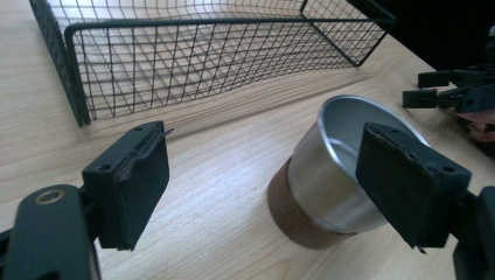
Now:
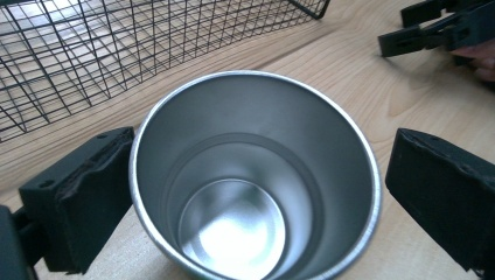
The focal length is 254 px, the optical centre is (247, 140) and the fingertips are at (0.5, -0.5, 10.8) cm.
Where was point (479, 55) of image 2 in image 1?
[476, 120]
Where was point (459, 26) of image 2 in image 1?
[467, 96]
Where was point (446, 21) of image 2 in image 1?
[457, 91]
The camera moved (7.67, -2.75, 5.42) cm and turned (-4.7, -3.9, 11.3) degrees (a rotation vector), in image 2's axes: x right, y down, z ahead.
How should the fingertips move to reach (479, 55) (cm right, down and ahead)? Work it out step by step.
Same point in image 1: (476, 120)
Lens distortion: small, but there's too little parallax to triangulate reliably
Estimated depth ≈ 23.2 cm
Right of the camera = (x - centre x) * depth / focal length = (479 - 247) * 23.2 / 254 = 21.2 cm
Down from the camera = (y - centre y) * depth / focal length = (55 - 140) * 23.2 / 254 = -7.8 cm
Offset = (right, down, depth) - fingertips = (21.2, -7.8, 23.2) - (0.5, -0.5, 10.8) = (20.7, -7.3, 12.4) cm
Between the fingers? no
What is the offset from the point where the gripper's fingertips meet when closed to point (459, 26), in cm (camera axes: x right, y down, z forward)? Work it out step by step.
Same point in image 1: (467, 96)
Lens distortion: small
With the camera's turn undone = (467, 96) rotated by (4.7, 3.9, -11.3) degrees = (489, 22)
Shift in x = 489 - 459 = 30 px
Pixels from centre = 489 - 247 = 242 px
Depth = (focal length * move right - pixels from centre * move ahead) / shift = (254 * 7.67 - 242 * 5.42) / 30 = (1948.18 - 1311.64) / 30 = 636.54 / 30 = 21.2 cm
Right of the camera ≈ 17.8 cm
Down from the camera ≈ -9.7 cm
Offset = (right, down, depth) - fingertips = (17.8, -9.7, 21.2) - (0.5, -0.5, 10.8) = (17.3, -9.2, 10.4) cm
Between the fingers? no
